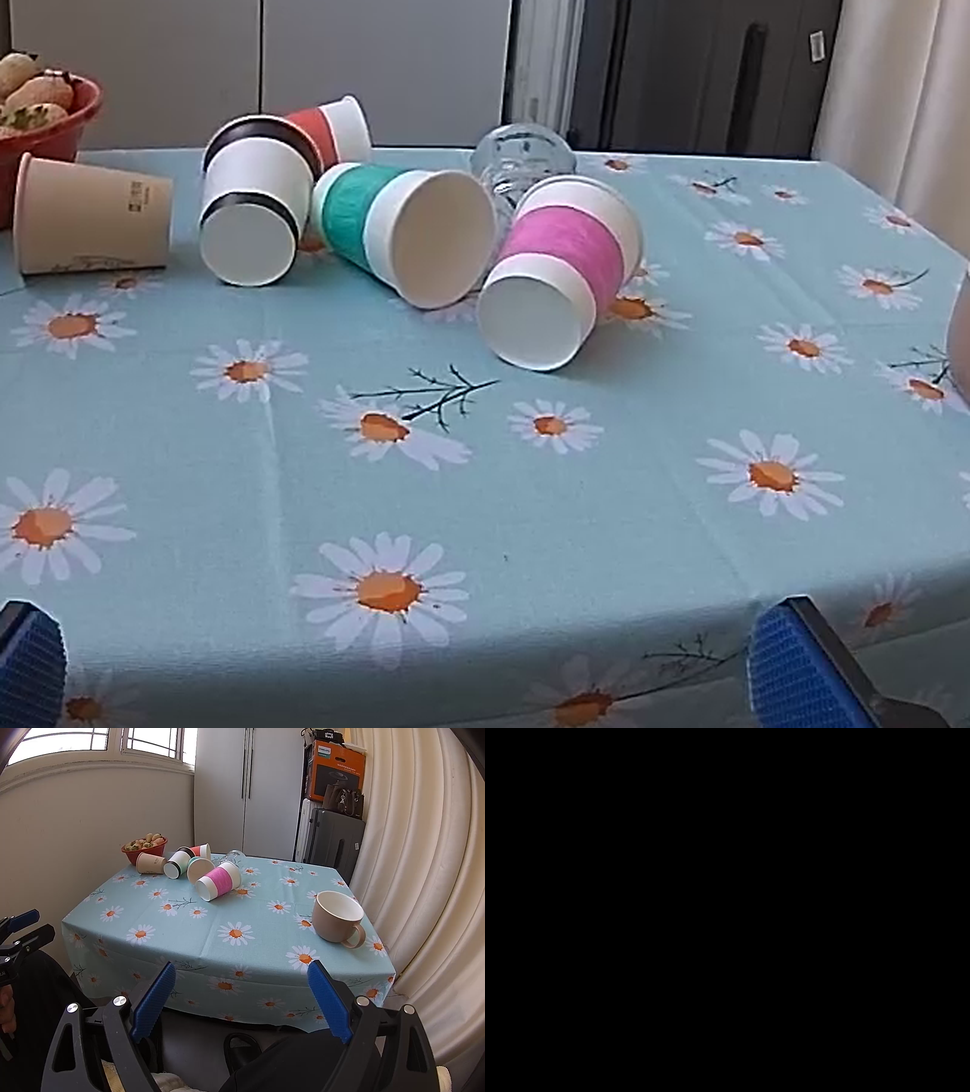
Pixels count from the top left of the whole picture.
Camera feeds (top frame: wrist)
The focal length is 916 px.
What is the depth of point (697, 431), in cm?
41.1
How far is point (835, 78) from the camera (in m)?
1.38
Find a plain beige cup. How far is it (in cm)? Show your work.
Pixel: (89, 239)
Endpoints: (90, 273), (95, 166)
Apparent size = √((95 − 90)² + (273 − 166)²) = 107 px
Real size ≈ 6.0 cm
Depth = focal length × real size ÷ apparent size = 916 × 6.0 ÷ 107 = 51.4 cm
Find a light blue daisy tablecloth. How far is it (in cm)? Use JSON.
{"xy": [262, 500], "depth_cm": 35.2}
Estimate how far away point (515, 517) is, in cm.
35.5
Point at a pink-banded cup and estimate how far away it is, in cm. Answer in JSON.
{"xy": [558, 274], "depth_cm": 42.3}
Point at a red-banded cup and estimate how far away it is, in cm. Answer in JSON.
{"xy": [336, 130], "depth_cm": 57.1}
